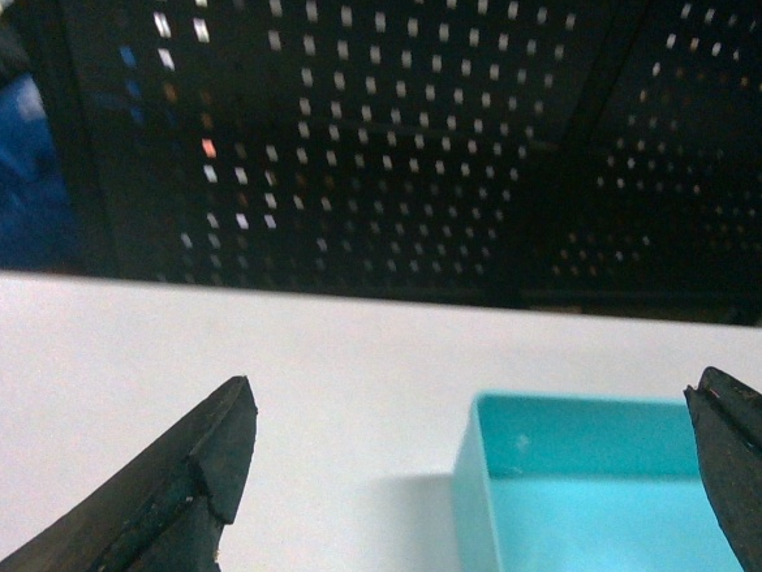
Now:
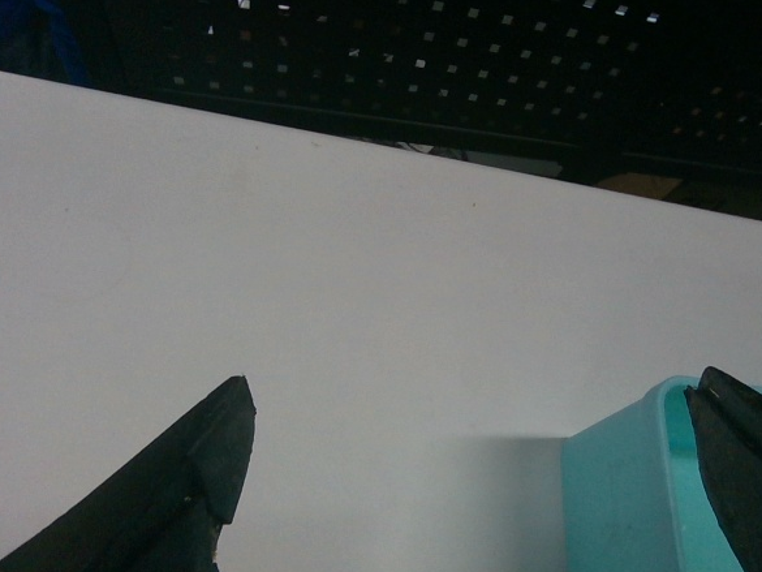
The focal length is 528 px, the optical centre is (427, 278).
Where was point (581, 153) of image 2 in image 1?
[486, 295]
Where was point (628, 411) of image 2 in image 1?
[468, 425]
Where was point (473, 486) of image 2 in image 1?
[388, 513]
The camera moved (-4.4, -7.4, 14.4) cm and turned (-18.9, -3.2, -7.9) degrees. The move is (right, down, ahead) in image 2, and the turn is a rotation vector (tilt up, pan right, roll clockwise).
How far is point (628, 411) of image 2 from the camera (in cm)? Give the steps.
Same point in image 1: (468, 425)
Lens distortion: small
With the camera's turn undone = (468, 425) rotated by (18.9, 3.2, 7.9) degrees = (488, 254)
Shift in y = 254 - 411 = -157 px
Pixels from centre = 254 - 278 = -24 px
Depth = (focal length * move down - pixels from centre * move ahead) / shift = (528 * (-7.4) - (-24) * 14.4) / (-157) = (-3907.2 - (-345.6)) / (-157) = -3561.6 / (-157) = 22.7 cm
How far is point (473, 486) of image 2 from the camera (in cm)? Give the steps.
Same point in image 1: (388, 513)
Lens distortion: small
With the camera's turn undone = (388, 513) rotated by (18.9, 3.2, 7.9) degrees = (402, 320)
Shift in y = 320 - 486 = -166 px
Pixels from centre = 320 - 278 = 42 px
Depth = (focal length * move down - pixels from centre * move ahead) / shift = (528 * (-7.4) - 42 * 14.4) / (-166) = (-3907.2 - 604.8) / (-166) = -4512 / (-166) = 27.2 cm
